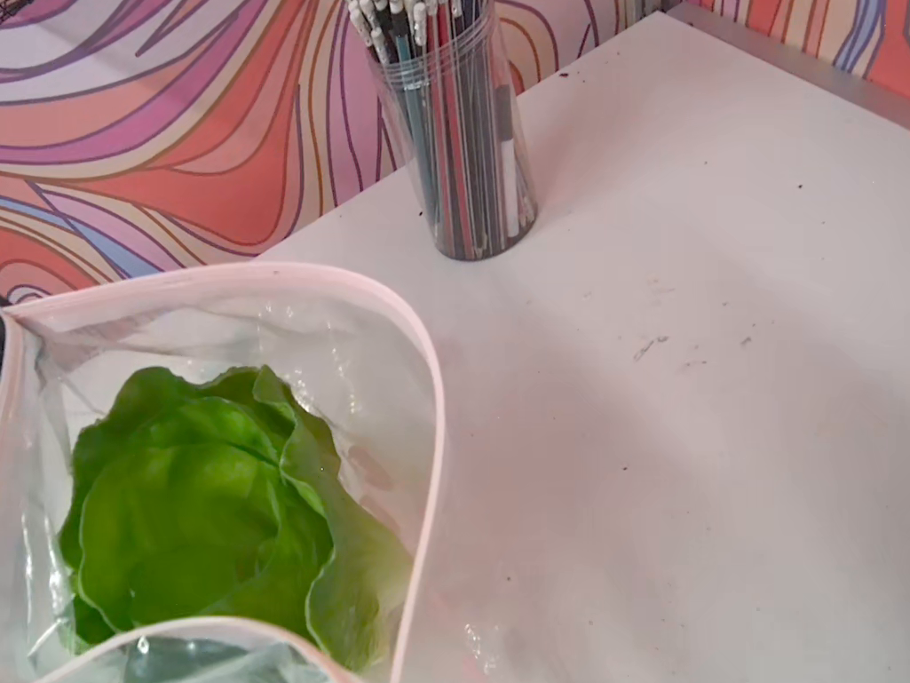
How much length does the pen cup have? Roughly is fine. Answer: Approx. 14cm
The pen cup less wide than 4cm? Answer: No
